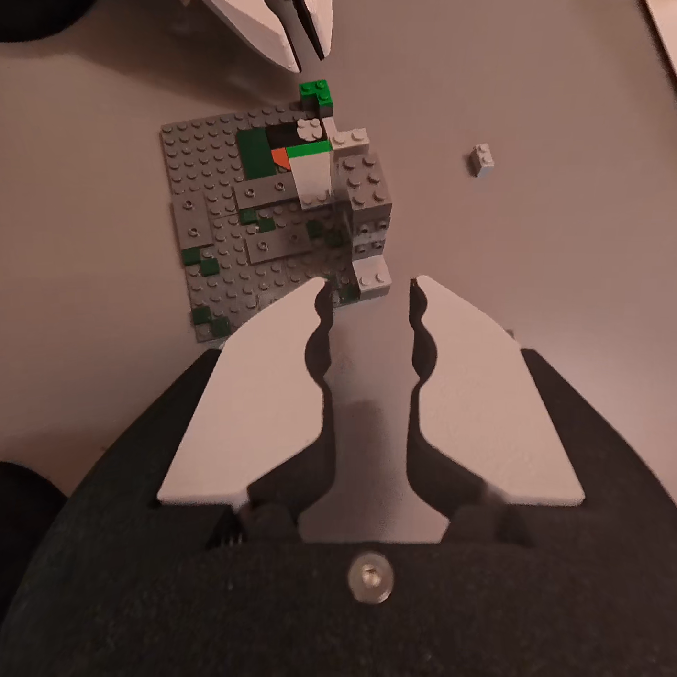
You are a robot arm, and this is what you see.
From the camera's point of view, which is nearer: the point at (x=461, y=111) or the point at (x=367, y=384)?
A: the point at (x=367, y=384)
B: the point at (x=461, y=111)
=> A
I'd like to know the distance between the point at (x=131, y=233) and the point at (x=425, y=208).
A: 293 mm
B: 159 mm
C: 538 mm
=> B
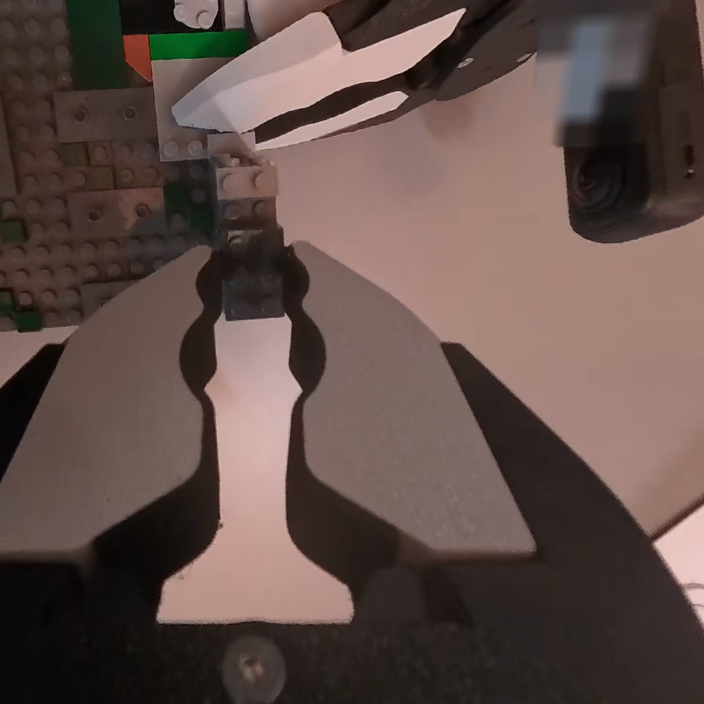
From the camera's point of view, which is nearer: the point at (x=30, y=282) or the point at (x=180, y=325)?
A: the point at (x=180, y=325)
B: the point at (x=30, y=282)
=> A
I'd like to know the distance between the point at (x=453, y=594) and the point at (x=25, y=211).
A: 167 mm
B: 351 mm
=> A
